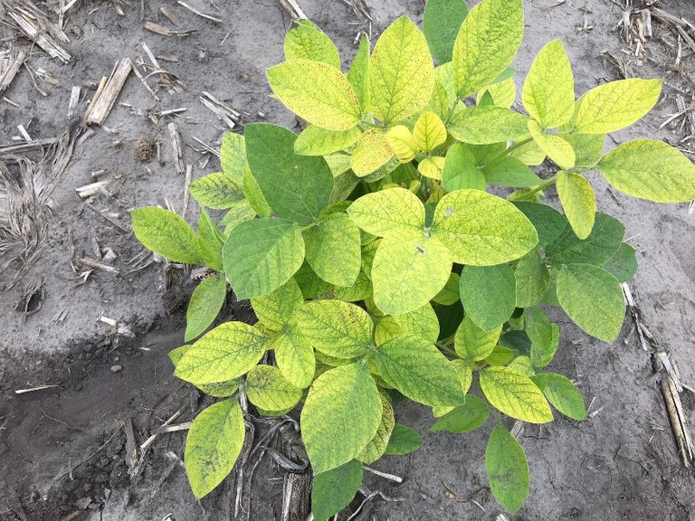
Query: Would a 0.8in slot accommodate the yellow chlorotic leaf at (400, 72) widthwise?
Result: no
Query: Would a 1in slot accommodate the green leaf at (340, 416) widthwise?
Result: no
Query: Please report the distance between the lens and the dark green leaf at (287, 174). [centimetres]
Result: 57cm
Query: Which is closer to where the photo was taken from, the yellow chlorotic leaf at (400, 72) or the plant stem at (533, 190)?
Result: the yellow chlorotic leaf
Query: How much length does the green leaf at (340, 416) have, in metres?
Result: 0.09m
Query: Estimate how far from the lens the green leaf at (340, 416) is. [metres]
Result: 0.56m
